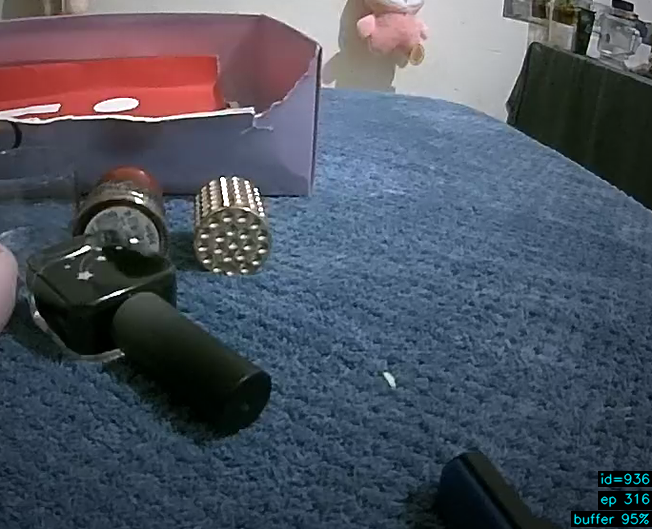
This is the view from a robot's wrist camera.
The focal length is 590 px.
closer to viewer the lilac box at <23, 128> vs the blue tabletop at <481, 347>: blue tabletop
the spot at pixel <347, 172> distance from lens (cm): 30.5
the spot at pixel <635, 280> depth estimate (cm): 22.9
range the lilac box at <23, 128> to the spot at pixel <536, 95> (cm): 143.8
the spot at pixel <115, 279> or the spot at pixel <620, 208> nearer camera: spot at pixel <115, 279>
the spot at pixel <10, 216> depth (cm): 17.3
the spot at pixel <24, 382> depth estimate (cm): 12.9
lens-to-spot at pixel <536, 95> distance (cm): 141.6
